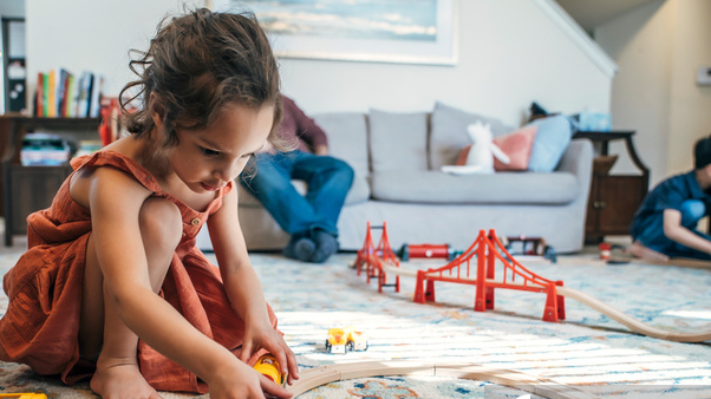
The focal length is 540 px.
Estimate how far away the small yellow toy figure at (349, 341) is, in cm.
99.9
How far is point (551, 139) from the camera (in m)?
2.898
